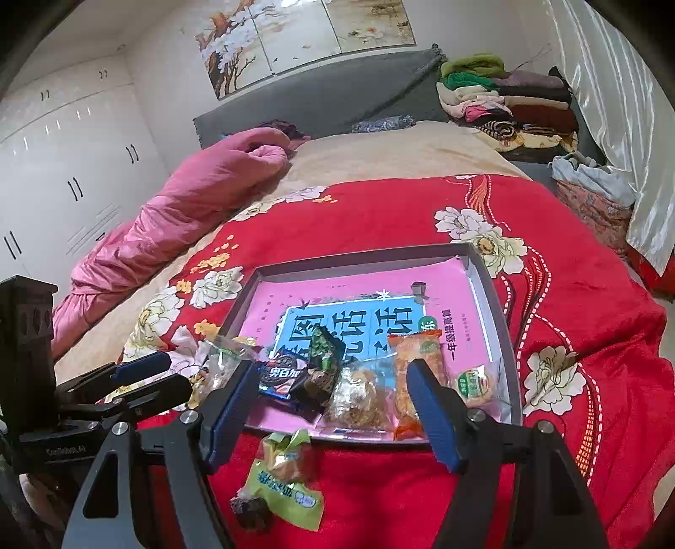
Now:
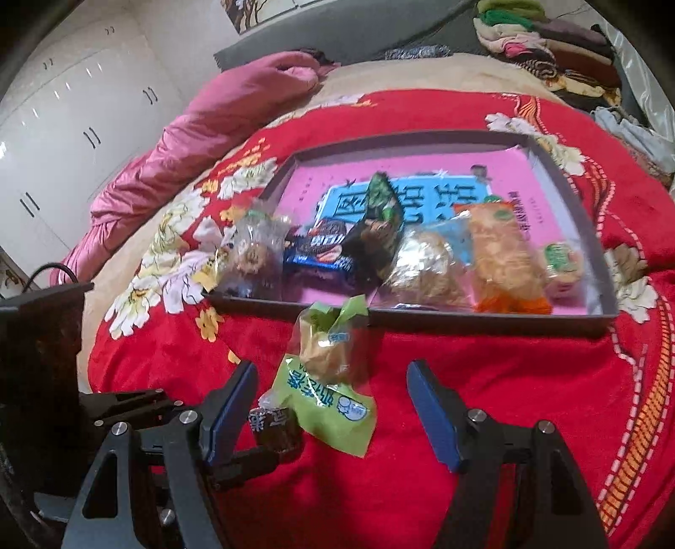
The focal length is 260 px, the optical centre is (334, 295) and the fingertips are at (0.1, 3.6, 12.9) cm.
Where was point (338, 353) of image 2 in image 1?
[291, 465]
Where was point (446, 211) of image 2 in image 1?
[383, 338]
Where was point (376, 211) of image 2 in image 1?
[317, 360]
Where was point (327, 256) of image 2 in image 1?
[282, 389]
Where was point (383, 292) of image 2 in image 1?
[325, 418]
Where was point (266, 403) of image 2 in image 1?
[243, 495]
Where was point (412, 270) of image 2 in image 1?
[344, 406]
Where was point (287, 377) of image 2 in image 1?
[257, 476]
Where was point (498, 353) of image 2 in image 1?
[412, 463]
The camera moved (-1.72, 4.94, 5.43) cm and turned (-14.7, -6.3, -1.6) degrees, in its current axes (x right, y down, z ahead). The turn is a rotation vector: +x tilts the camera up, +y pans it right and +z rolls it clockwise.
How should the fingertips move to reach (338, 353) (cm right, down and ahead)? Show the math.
In image 1: (291, 465)
Lens distortion: too large to triangulate
Estimated depth ≈ 13.4 cm
Right of the camera = (x - centre x) × depth / focal length = (338 - 334) × 13.4 / 260 = 0.2 cm
Down from the camera = (y - centre y) × depth / focal length = (353 - 295) × 13.4 / 260 = 3.0 cm
From the fingertips = (right, down, depth) - fingertips = (0.2, 3.0, 13.4) - (0.1, 3.6, 12.9) = (0.1, -0.6, 0.5) cm
Is that point where the fingertips would close? maybe
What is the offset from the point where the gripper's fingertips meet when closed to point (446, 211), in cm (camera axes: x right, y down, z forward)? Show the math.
In image 1: (383, 338)
Lens distortion: too large to triangulate
Estimated depth ≈ 19.5 cm
Right of the camera ≈ 9.4 cm
Down from the camera ≈ -7.1 cm
From the fingertips = (right, down, depth) - fingertips = (9.4, -7.1, 19.5) - (0.1, 3.6, 12.9) = (9.3, -10.7, 6.6) cm
Is that point where the fingertips would close? no
